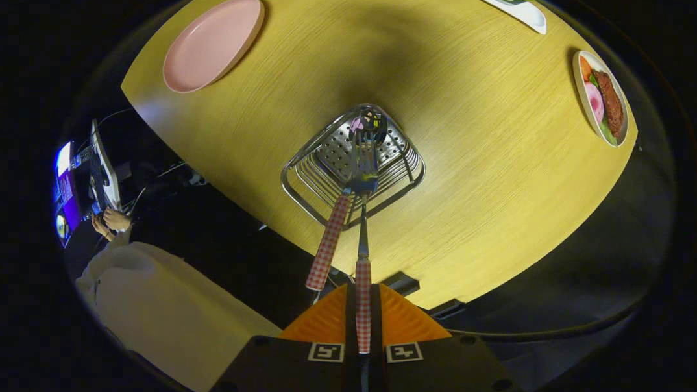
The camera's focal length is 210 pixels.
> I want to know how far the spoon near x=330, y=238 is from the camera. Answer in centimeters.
about 15.9 cm
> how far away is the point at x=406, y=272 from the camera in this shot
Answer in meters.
about 0.318 m
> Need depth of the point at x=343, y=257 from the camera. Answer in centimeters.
about 32.5 cm
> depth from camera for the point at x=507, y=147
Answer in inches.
about 7.8 in
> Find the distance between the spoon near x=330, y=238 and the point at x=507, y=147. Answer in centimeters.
about 23.2 cm
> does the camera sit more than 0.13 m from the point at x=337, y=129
yes
